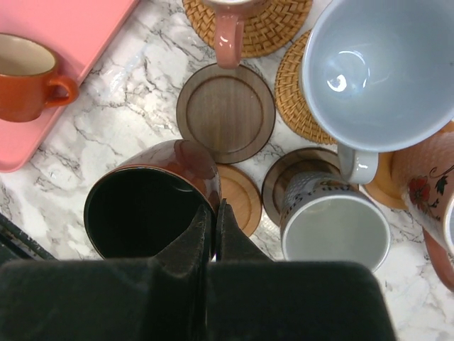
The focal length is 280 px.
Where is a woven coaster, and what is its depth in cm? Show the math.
Position in the image: (291, 102)
Endpoints: (288, 50), (309, 140)
Size in the image = sqrt((309 - 288)^2 + (140 - 50)^2) = 92 px
Physical size ≈ 7.8 cm
Depth = focal length * physical size / size in the image = 280 * 7.8 / 92 = 23.7 cm
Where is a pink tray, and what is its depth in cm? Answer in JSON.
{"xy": [76, 28], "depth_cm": 24.3}
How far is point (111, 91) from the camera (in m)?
0.260
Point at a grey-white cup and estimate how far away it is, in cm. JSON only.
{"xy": [330, 222], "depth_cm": 23.0}
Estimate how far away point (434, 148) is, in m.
0.184
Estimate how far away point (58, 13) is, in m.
0.241
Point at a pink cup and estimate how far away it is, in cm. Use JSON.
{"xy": [232, 12], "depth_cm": 15.5}
